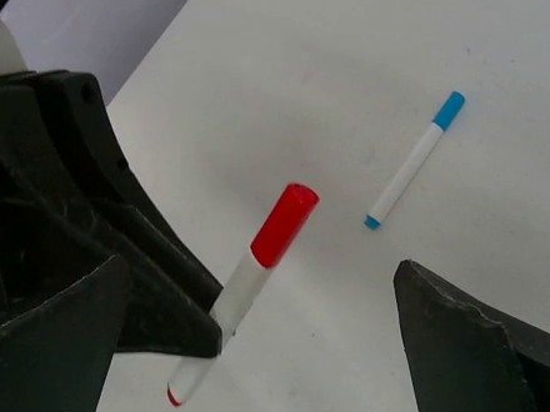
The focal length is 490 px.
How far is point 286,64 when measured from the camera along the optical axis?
49.5 centimetres

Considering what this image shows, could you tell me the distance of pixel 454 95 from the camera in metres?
0.371

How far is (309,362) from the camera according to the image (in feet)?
1.189

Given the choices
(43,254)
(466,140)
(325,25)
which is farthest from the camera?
(325,25)

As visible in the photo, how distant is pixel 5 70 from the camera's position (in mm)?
191

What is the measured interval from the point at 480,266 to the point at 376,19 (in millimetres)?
254

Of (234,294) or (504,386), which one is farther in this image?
(234,294)

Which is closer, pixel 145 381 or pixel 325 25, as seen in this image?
pixel 145 381

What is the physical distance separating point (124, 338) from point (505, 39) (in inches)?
13.85

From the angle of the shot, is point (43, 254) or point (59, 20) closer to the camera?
point (43, 254)

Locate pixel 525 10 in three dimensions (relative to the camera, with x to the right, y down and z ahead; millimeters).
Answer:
(194, -152, 377)

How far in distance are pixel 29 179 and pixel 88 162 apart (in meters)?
0.033

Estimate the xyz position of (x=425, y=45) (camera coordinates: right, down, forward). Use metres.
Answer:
(0.127, -0.136, 0.414)

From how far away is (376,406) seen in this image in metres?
0.325

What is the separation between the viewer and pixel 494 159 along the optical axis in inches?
13.63

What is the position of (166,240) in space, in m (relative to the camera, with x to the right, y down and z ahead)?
(-0.044, 0.014, 0.198)

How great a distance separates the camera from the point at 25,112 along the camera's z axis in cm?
16.9

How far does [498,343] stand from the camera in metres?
0.084

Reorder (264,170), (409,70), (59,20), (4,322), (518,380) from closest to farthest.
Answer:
1. (518,380)
2. (4,322)
3. (409,70)
4. (264,170)
5. (59,20)

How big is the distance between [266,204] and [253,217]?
0.018m

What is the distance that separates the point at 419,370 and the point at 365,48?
14.82 inches

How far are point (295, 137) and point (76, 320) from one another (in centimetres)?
35.6

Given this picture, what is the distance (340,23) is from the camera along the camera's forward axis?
47.8 centimetres
